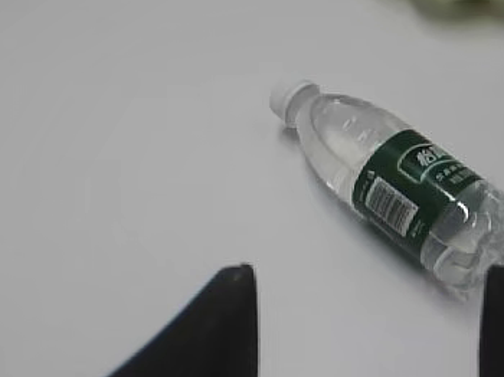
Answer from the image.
the bottle at (x=398, y=179) offset left or right of the fingertips: Right: 21 mm.
the bottle at (x=398, y=179) forward separation from fingertips along the tool axis: 249 mm.
